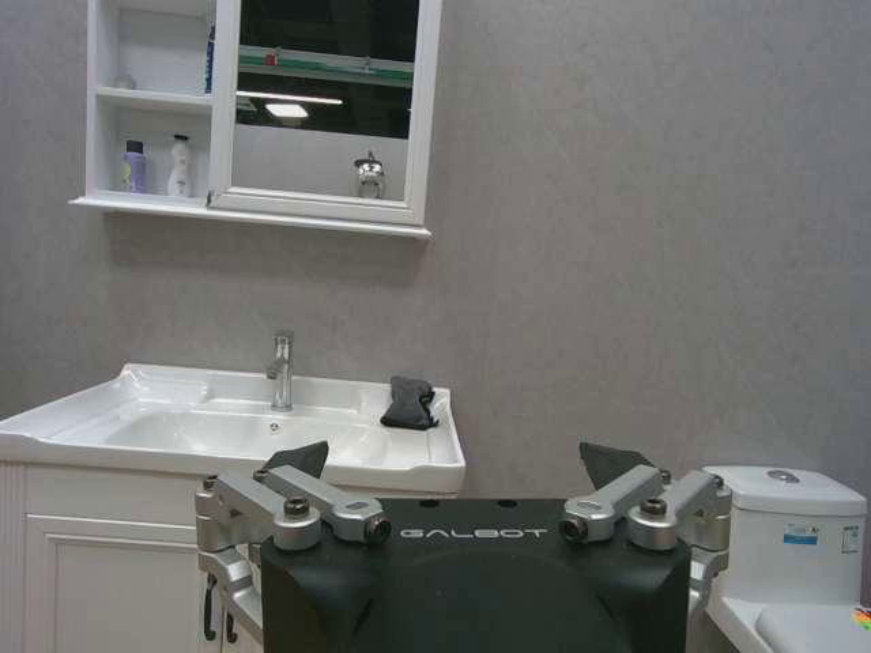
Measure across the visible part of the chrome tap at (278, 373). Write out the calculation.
Actual size ≈ 19.1 cm
Edge pixels: (278, 410), (280, 331)
Apparent size = √((280 − 278)² + (410 − 331)²) = 79 px
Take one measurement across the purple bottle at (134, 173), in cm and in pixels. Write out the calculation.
Actual size ≈ 11.7 cm
Edge pixels: (134, 140), (134, 192)
Apparent size = 192 − 140 = 52 px
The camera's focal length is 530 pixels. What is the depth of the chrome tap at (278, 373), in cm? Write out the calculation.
Depth = focal length × actual size ÷ apparent size = 530 × 19.1 ÷ 79 = 128.1 cm
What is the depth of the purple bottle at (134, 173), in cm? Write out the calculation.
Depth = focal length × actual size ÷ apparent size = 530 × 11.7 ÷ 52 = 119.2 cm
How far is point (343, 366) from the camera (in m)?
1.313
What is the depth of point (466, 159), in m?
1.260
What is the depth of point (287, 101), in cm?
115.1
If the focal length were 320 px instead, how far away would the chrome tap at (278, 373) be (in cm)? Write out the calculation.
Depth = focal length × actual size ÷ apparent size = 320 × 19.1 ÷ 79 = 77.4 cm
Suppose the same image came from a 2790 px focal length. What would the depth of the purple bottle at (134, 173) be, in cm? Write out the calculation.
Depth = focal length × actual size ÷ apparent size = 2790 × 11.7 ÷ 52 = 627.7 cm
